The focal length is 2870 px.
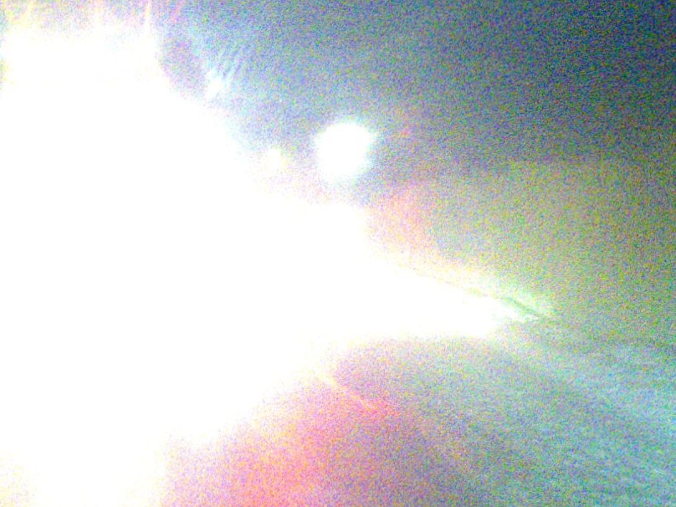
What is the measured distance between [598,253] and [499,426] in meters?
14.5

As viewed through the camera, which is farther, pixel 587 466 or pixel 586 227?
pixel 586 227

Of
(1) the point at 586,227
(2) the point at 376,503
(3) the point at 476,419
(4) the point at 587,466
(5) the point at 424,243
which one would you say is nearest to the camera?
(2) the point at 376,503

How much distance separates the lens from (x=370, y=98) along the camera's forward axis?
6980 centimetres

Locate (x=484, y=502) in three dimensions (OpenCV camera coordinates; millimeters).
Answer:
(809, 1361, 15816)

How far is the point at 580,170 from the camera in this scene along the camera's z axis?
1426 inches

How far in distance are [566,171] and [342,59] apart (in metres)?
31.8

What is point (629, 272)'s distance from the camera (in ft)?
104

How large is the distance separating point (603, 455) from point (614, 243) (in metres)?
15.2

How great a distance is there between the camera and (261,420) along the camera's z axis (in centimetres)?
2552

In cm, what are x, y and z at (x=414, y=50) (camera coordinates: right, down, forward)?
(185, -489, 6961)

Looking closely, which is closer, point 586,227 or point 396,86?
point 586,227

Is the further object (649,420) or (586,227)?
(586,227)

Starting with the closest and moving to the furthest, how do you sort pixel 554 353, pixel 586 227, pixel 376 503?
1. pixel 376 503
2. pixel 554 353
3. pixel 586 227

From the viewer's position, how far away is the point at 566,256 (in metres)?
38.3

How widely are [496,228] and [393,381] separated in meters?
22.0

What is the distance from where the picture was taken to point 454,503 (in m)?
16.0

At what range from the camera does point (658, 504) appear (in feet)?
47.8

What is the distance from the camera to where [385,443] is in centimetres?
1916

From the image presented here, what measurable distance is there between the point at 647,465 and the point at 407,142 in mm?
52622

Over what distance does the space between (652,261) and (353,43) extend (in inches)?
1591

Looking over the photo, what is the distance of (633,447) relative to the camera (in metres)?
18.5

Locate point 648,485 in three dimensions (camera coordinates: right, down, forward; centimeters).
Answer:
(173, 128, 1600)
